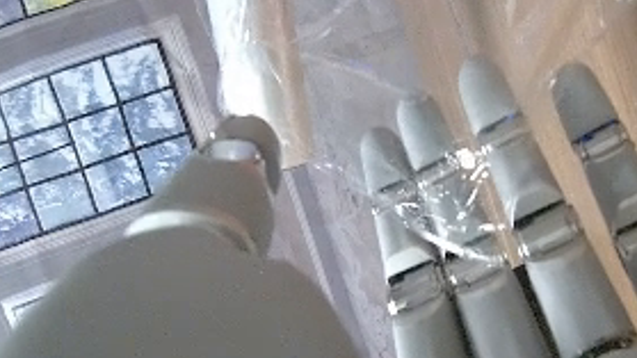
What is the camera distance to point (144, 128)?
0.711m

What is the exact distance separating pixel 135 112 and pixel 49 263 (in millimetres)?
199

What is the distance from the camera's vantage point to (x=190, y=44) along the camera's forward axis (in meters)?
0.714

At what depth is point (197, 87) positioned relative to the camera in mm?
707

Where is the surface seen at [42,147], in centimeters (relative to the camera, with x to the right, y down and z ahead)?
(-31.6, -2.7, 73.1)

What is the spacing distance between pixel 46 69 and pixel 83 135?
3.25 inches

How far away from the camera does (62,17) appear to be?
29.08 inches

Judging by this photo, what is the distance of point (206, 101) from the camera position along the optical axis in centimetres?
70.4

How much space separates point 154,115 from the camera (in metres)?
0.711

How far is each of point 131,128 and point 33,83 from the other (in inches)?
4.81

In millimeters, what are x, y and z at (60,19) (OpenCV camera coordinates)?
(-291, -167, 739)

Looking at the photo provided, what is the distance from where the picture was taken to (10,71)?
74.5 cm

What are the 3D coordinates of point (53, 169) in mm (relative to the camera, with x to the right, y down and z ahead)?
(-304, -2, 727)

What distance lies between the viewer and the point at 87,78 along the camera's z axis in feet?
2.387

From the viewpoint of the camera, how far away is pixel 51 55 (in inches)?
29.03
